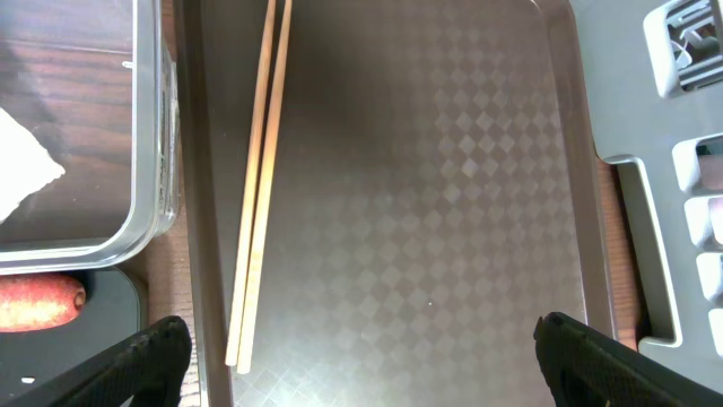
end effector move to the white tissue (L/R, U/D, F/B)	175 mm left, 4 mm up and 109 mm forward
